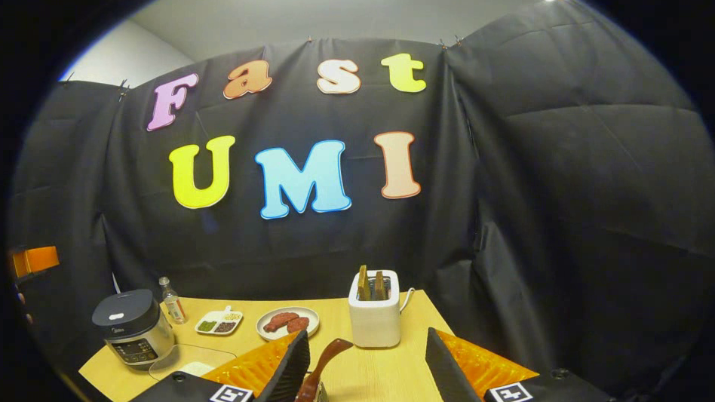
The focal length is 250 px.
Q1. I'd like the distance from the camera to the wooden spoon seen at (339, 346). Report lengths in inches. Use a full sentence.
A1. Along the camera's viewing axis, the wooden spoon seen at (339, 346) is 12.0 in out.

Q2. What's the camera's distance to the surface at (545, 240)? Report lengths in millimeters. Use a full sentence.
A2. Relative to the camera, the surface at (545, 240) sits at a depth of 599 mm.

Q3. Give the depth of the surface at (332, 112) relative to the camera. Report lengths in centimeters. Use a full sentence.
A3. The camera sees the surface at (332, 112) at a depth of 93.4 cm.

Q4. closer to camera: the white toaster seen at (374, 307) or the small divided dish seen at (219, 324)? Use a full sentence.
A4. Looking at the white toaster seen at (374, 307) and the small divided dish seen at (219, 324), the camera sits closer to the white toaster.

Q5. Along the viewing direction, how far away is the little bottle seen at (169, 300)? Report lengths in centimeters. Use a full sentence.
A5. Along the camera's viewing axis, the little bottle seen at (169, 300) is 56.8 cm out.

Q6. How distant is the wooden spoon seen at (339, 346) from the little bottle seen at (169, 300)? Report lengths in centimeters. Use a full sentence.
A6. As the crow flies, the little bottle seen at (169, 300) to the wooden spoon seen at (339, 346) is 68.5 cm.

